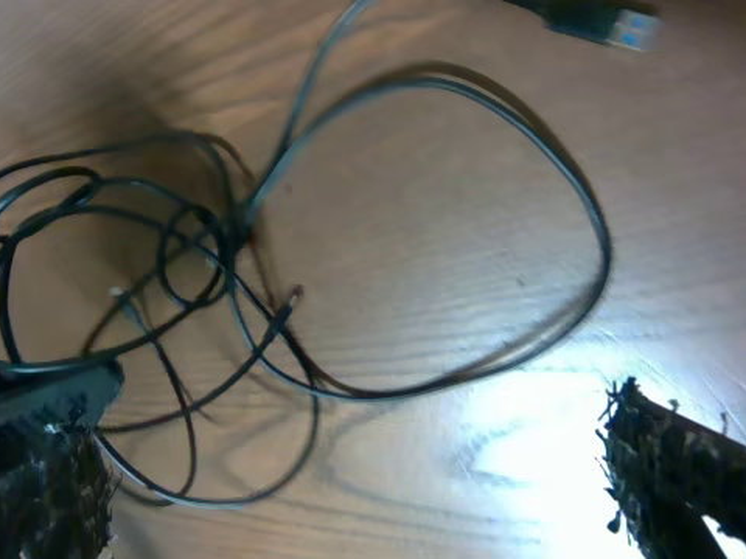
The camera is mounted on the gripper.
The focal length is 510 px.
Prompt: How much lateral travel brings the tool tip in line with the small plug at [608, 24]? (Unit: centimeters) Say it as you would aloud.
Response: Right: eleven centimetres

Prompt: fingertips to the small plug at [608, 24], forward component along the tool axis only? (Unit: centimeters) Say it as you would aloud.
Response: Sixteen centimetres

